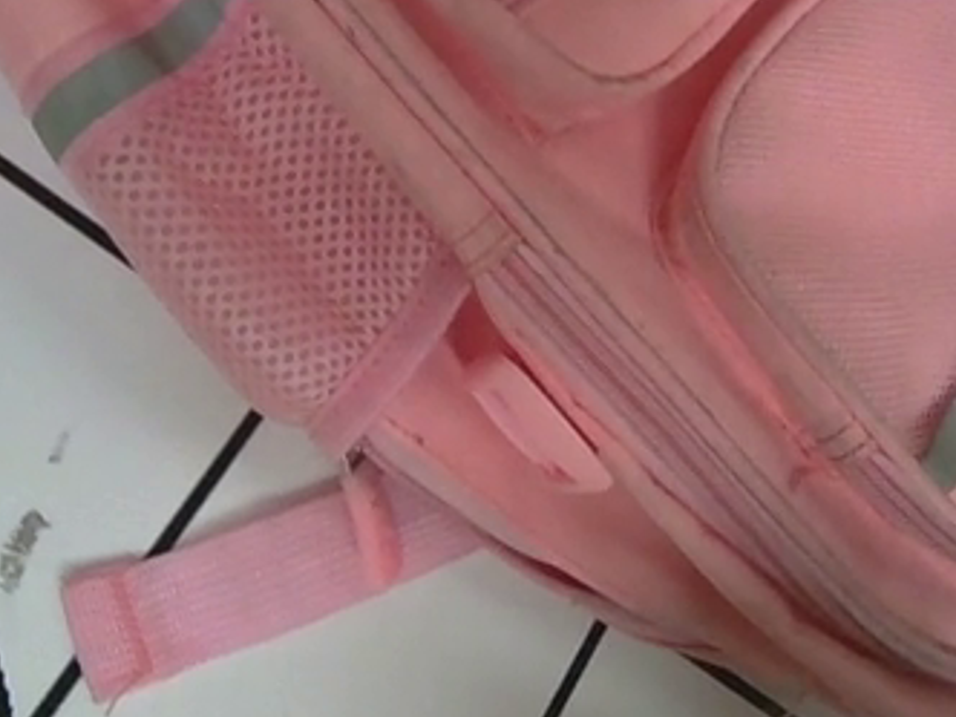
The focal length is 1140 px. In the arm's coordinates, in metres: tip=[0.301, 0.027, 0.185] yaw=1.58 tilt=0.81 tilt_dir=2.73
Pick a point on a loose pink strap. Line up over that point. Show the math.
Loose pink strap: at (228, 588)
Where the gripper would land: (223, 606)
Error right in the picture: about 0.001 m
Error up in the picture: about 0.004 m
Picture right, in the arm's axes = (cos(yaw), sin(yaw)) = (cos(1.58), sin(1.58)) = (-0.009, 1.000)
Picture up, in the arm's axes = (-sin(yaw), cos(yaw)) = (-1.000, -0.009)
Move = error right * picture right + error up * picture up = 0.001 * (-0.009, 1.000) + 0.004 * (-1.000, -0.009) = (-0.004, 0.001) m
New position = tip + move = (0.301, 0.027) + (-0.004, 0.001) = (0.297, 0.028) m
Distance to move = sqrt((-0.004)^2 + 0.001^2) = 0.004 m
Lined up already (within 0.02 m)? 0.004 < 0.02, so yes
